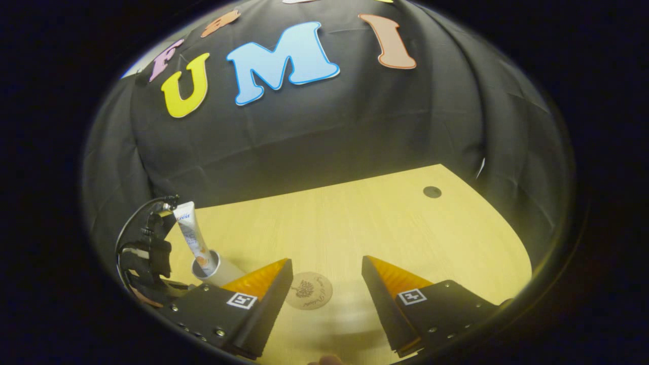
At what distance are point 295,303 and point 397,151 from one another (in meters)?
0.567

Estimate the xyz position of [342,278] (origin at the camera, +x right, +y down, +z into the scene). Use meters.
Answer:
(0.040, 0.166, 0.273)

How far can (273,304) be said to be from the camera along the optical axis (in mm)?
87

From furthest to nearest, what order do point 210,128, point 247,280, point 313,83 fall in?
point 210,128
point 313,83
point 247,280

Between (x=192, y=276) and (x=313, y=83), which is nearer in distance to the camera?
(x=192, y=276)

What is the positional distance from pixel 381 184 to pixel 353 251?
0.275 m

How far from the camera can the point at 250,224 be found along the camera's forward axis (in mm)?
470

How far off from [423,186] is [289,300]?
48.1 cm

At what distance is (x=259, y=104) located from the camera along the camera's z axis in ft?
1.418

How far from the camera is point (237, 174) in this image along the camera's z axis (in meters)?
0.591

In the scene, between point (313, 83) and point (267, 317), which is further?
point (313, 83)

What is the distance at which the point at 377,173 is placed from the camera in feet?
1.841

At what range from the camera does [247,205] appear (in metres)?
0.571

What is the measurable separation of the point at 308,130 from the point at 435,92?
474 millimetres

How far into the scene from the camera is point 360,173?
56.4 centimetres

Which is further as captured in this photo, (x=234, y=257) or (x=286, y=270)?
(x=234, y=257)

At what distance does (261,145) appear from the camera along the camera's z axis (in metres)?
0.519

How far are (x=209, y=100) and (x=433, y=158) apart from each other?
2.868ft

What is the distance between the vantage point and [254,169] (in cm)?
57.5

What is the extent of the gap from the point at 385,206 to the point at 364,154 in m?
0.218

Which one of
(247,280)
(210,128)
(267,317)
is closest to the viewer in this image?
(267,317)

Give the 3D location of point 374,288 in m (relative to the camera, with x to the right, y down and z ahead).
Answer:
(0.042, 0.079, 0.108)

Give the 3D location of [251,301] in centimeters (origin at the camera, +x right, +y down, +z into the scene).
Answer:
(-3.9, 6.5, 7.0)
